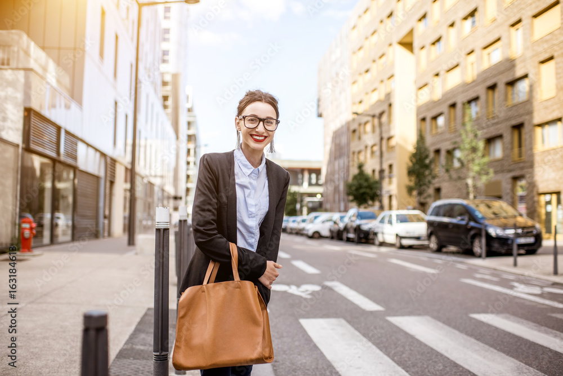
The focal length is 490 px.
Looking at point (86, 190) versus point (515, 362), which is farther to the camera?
point (86, 190)

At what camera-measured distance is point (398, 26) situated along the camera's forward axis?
42.4 metres

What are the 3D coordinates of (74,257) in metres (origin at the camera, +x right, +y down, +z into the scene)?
(-4.97, 1.66, 11.64)

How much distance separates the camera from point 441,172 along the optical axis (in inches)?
1316

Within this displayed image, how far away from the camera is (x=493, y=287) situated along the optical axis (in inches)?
329

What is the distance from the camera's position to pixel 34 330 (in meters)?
4.38

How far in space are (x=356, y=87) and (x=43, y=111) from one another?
44.9 meters

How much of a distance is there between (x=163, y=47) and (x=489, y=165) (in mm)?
57184

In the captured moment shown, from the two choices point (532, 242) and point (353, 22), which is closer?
point (532, 242)

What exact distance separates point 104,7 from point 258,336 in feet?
72.4

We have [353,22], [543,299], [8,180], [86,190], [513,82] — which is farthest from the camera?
[353,22]

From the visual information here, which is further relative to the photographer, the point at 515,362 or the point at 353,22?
the point at 353,22

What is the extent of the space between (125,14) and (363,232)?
680 inches

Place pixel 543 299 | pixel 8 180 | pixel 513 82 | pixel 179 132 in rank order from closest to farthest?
pixel 543 299, pixel 8 180, pixel 513 82, pixel 179 132

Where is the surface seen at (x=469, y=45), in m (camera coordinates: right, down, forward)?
(11.47, -8.68, 29.58)

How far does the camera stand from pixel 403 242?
18906 mm

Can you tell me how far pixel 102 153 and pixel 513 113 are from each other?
2059cm

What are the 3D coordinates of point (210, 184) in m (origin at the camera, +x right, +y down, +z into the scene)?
(-0.32, -0.02, 2.19)

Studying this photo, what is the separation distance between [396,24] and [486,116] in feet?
60.4

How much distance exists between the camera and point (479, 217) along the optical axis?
1439 centimetres

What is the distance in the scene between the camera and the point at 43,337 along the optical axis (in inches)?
164

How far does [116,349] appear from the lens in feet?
13.6

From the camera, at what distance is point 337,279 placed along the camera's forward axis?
9.35 m
